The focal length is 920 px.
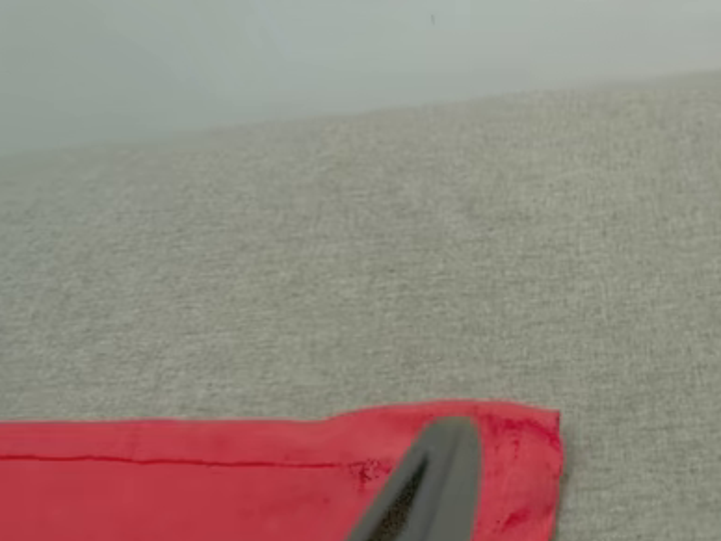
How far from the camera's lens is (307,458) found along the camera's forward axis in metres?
0.234

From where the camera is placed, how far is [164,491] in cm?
24.2

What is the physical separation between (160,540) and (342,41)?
1.311ft

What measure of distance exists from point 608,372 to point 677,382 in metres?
0.019

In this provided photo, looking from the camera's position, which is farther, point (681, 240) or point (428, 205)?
point (428, 205)

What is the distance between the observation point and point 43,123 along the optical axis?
64.9 cm

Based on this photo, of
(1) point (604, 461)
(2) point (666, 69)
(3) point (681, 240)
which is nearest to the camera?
(1) point (604, 461)

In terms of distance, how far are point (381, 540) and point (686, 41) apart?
503mm

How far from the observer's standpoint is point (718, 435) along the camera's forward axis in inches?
8.03

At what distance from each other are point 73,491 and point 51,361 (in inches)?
2.45

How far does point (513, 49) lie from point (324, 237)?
27.9cm

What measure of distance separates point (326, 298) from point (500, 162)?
0.294 ft

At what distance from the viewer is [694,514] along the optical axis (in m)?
0.189

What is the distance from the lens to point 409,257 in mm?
299

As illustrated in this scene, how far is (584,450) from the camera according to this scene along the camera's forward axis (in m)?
0.213

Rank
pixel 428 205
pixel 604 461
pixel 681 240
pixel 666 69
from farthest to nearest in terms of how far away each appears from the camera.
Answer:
pixel 666 69 → pixel 428 205 → pixel 681 240 → pixel 604 461

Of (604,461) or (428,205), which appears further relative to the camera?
(428,205)

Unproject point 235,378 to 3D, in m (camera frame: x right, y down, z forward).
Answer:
(-0.033, 0.031, 0.273)

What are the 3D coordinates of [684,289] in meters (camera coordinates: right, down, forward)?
(0.090, 0.004, 0.249)

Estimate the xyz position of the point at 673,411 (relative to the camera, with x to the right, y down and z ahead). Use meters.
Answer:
(0.075, 0.034, 0.214)

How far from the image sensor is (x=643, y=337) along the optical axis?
0.780 ft

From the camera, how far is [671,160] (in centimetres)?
30.8
